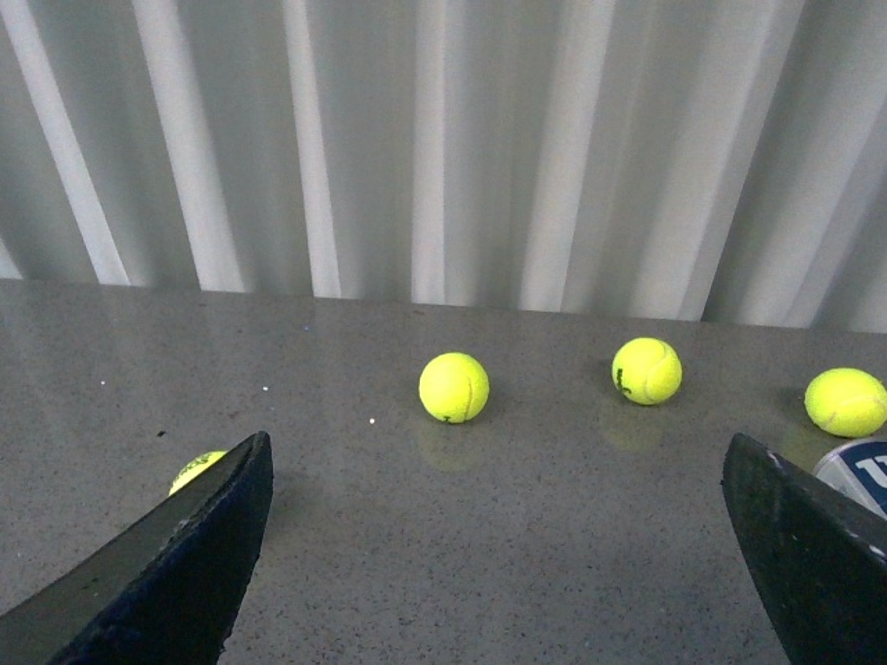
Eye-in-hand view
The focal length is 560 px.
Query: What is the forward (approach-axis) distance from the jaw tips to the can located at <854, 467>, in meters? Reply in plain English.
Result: The axial distance from the jaws to the can located at <854, 467> is 0.169 m.
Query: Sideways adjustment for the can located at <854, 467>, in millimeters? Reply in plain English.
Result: To be in line with the can located at <854, 467>, the fingertips should slide 238 mm to the right.
